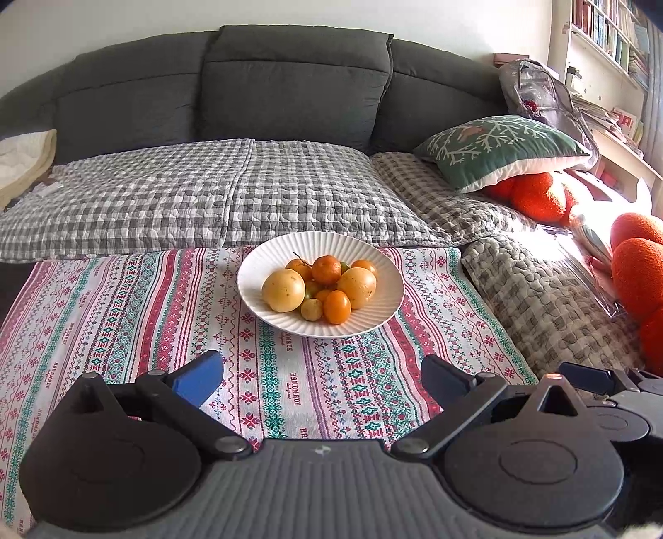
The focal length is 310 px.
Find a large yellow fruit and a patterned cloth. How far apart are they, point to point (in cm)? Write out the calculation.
Large yellow fruit: pixel (284, 289), depth ≈ 33.1 cm
Patterned cloth: pixel (124, 314), depth ≈ 35.0 cm
Difference in the image plane ≈ 22.6 cm
Depth difference = 35.0 - 33.1 = 1.9 cm
Straight-line distance = sqrt(difference in the image plane^2 + depth difference^2) = sqrt(22.6^2 + 1.9^2) = 22.7 cm
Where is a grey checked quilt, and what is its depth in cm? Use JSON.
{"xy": [206, 191], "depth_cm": 50.0}
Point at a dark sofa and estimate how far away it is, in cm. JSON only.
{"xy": [290, 82], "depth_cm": 77.7}
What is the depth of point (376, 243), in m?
0.496
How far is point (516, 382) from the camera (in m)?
0.309
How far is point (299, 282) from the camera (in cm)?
34.1
